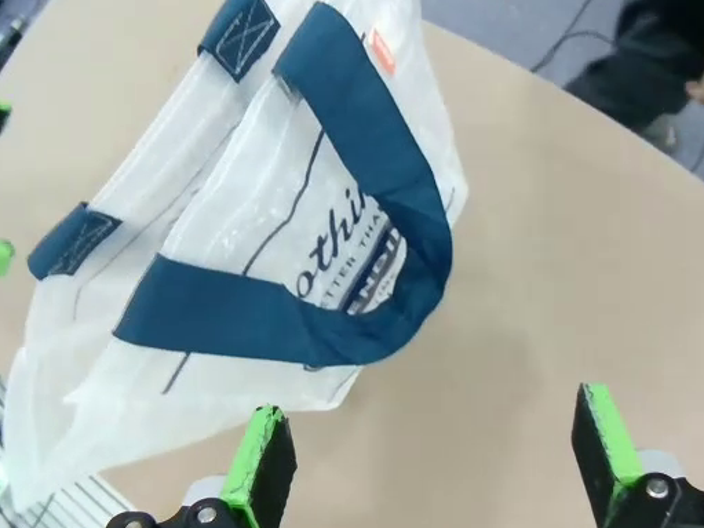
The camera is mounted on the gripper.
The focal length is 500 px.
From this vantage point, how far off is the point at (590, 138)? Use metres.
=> 0.459 metres.
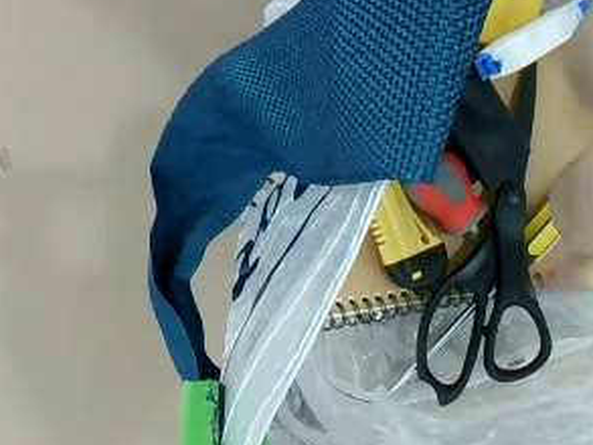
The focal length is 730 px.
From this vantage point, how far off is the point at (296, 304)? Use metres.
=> 0.130 metres.
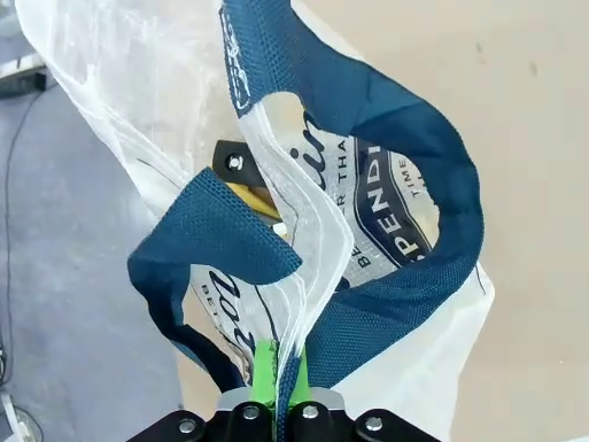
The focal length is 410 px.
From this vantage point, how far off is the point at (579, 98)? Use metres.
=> 0.329 metres.
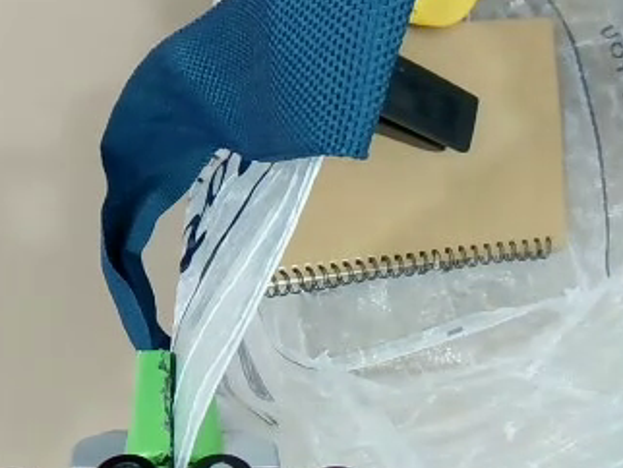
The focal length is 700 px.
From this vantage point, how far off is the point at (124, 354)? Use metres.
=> 0.387 metres.
